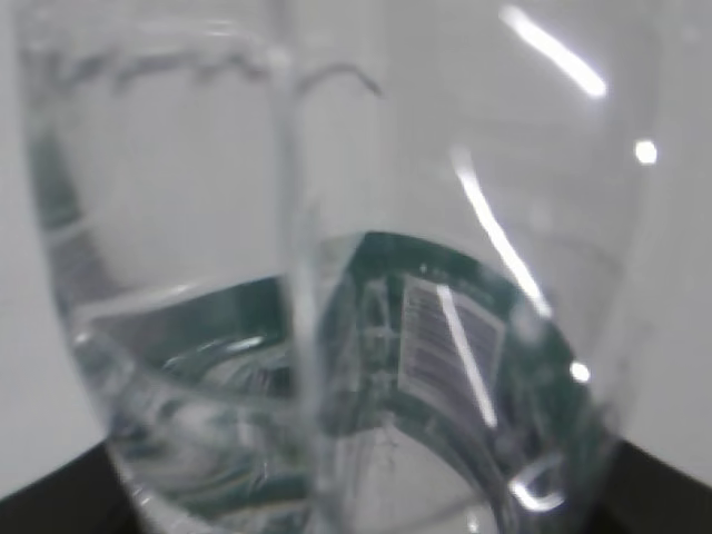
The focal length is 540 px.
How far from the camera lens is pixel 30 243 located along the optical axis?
0.318 m

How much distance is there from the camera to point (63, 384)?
34.9 cm

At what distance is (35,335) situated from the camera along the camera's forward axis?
1.055 feet

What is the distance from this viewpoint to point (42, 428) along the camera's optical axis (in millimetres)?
329

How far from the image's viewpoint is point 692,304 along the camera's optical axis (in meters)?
0.311

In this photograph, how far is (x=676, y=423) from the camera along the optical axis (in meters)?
0.307

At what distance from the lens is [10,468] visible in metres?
0.302

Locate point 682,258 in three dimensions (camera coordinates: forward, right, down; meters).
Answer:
(0.314, 0.185, 0.006)

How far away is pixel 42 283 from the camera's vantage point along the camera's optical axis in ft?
1.076

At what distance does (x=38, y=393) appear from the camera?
0.325 m

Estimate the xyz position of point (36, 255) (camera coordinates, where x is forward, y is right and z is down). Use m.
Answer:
(0.322, -0.189, 0.005)
